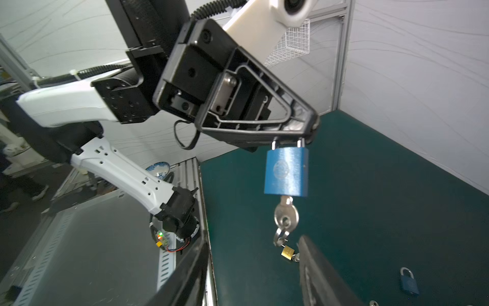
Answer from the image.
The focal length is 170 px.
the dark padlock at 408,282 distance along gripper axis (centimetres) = 13
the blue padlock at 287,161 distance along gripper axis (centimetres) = 2
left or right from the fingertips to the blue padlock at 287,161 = right
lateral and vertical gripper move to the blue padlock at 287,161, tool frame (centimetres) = 2 to the right and 4 up
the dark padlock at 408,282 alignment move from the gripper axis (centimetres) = 31 to the right and 29 down
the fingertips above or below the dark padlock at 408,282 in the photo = above
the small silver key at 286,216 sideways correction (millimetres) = 19 to the right
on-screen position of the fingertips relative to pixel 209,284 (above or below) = above
